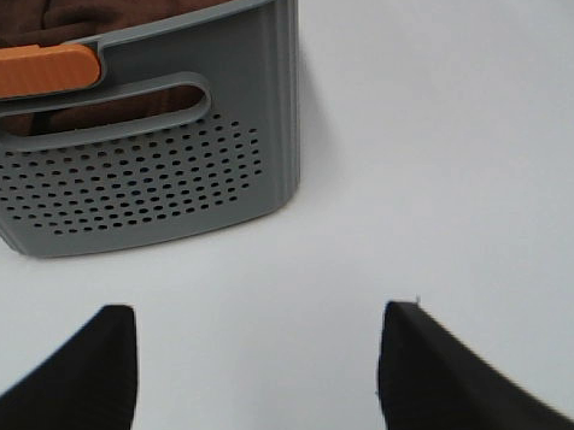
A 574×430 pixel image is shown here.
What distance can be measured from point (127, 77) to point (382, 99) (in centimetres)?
27.6

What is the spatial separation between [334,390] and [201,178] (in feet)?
0.51

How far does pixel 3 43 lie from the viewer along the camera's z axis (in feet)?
1.32

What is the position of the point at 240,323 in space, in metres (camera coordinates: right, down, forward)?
(-0.031, 0.072, 0.396)

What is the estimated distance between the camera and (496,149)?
0.48 meters

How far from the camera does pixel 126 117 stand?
1.116 ft

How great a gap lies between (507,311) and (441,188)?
106mm

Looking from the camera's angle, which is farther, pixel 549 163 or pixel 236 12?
pixel 549 163

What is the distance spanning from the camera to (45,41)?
1.355 feet

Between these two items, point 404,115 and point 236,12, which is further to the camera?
point 404,115

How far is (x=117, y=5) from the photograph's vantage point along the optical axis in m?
0.41

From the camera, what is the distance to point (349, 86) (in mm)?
535

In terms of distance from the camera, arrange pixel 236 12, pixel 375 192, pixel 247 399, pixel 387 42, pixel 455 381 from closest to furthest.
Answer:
pixel 455 381, pixel 236 12, pixel 247 399, pixel 375 192, pixel 387 42

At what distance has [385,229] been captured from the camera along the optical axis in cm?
43.6

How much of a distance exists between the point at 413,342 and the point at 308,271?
31.6 cm

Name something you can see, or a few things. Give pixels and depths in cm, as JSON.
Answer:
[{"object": "grey perforated basket", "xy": [148, 174], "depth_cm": 37.1}]

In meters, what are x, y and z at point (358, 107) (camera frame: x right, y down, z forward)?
(0.062, -0.093, 0.517)

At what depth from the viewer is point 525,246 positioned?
0.42 metres
